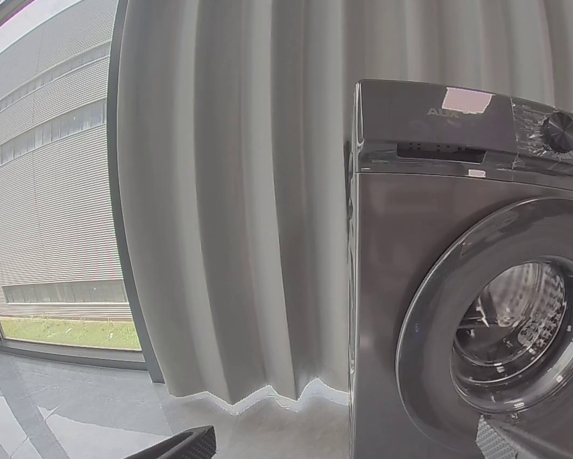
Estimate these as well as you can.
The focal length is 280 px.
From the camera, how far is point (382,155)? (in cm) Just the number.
34.2
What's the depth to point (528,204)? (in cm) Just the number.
30.6
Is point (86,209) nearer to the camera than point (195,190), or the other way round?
point (195,190)
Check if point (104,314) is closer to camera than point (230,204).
No.
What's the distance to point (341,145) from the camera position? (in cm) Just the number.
72.2
